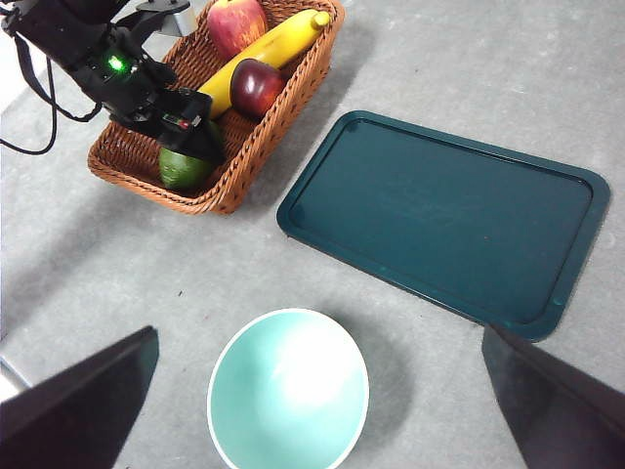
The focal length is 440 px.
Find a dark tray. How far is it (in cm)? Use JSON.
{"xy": [444, 215], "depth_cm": 40.2}
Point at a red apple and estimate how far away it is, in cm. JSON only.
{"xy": [238, 23], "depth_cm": 51.0}
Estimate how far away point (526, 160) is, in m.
0.402
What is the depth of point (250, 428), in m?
0.340
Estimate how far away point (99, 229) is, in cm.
51.7
